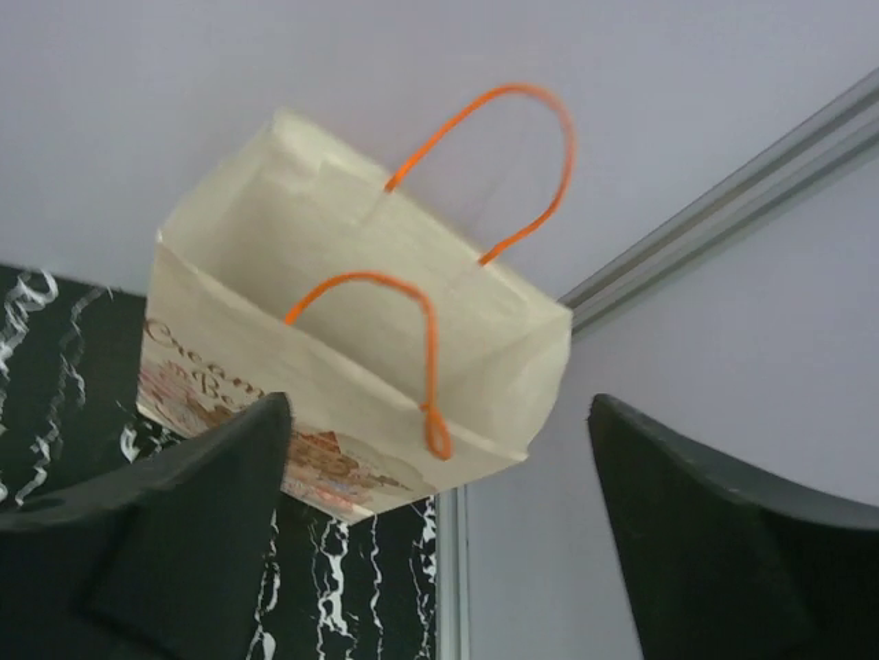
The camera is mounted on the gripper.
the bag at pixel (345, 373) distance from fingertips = 11.5 centimetres
